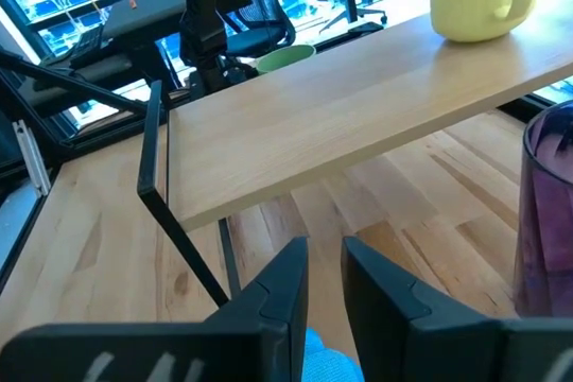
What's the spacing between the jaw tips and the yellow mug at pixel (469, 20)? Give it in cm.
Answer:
26.2
